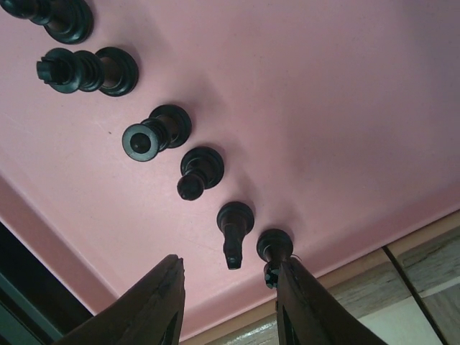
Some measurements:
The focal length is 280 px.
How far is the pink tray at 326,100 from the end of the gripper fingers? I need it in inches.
Distance is 3.0 inches.
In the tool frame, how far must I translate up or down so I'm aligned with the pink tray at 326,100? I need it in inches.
The up/down offset of the pink tray at 326,100 from the tool axis, in the gripper frame, is 1.9 inches up.
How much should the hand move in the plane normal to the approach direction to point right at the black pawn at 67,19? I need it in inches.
Shift 2.5 inches to the left and 3.1 inches up.
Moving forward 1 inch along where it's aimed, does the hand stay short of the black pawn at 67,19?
yes
